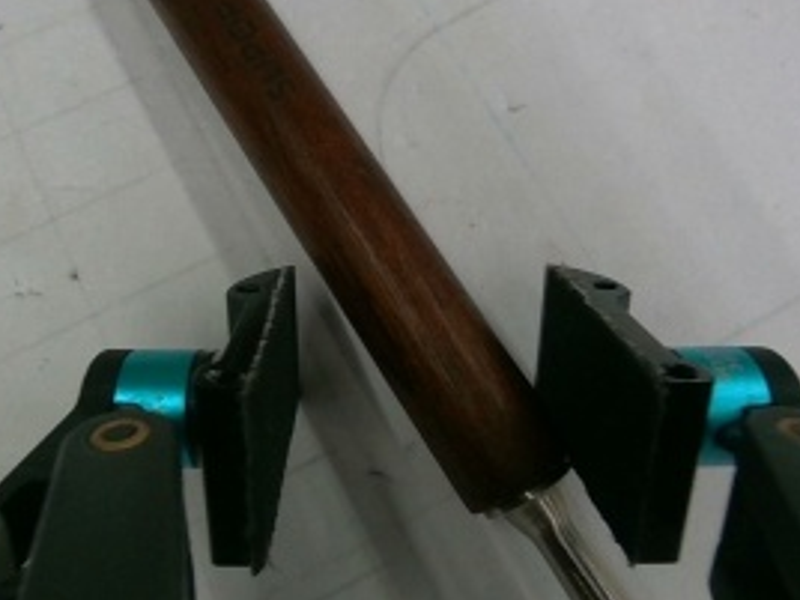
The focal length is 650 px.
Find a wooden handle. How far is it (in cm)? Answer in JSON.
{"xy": [464, 392], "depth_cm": 9.0}
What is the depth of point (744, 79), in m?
0.121
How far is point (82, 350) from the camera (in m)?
0.109
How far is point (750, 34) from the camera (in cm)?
12.4
